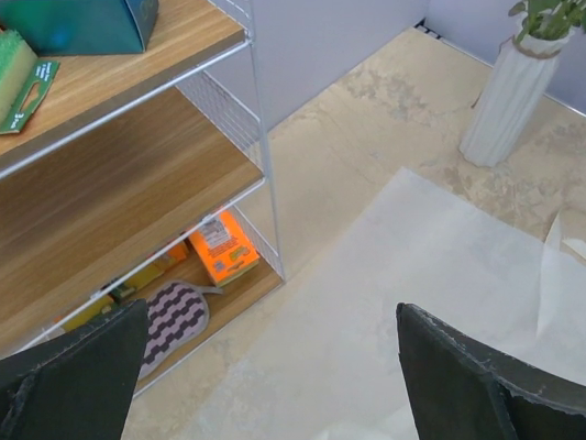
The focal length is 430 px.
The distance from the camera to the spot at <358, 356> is 581mm.
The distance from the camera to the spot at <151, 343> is 571mm.
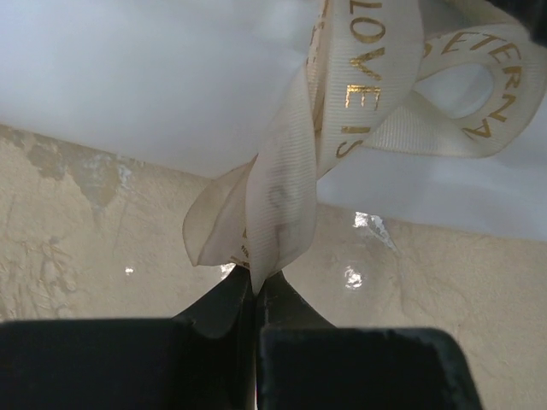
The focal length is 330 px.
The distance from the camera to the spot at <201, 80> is 141mm.
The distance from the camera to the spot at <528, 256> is 177mm.
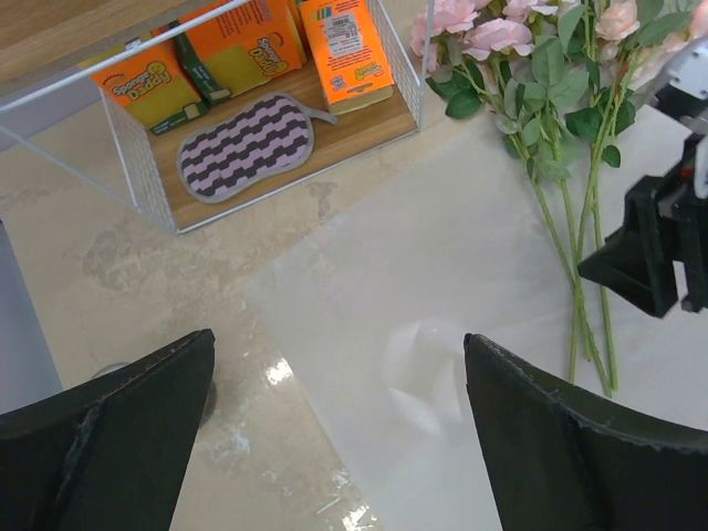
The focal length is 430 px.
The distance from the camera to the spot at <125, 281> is 483mm.
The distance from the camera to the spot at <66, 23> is 249mm.
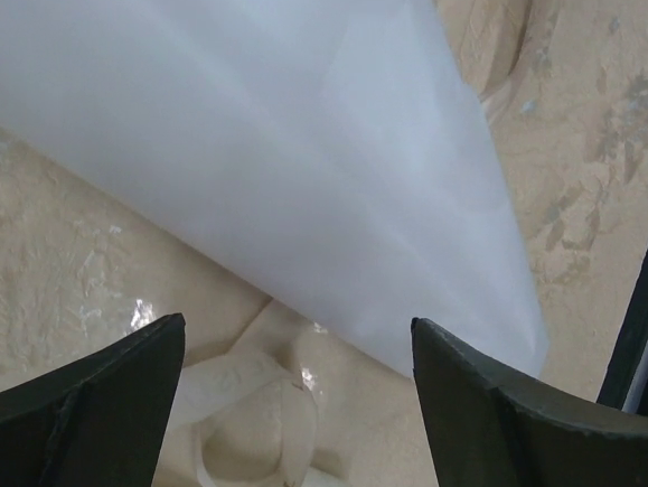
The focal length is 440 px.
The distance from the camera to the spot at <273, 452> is 225mm.
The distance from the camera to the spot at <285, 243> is 164mm.
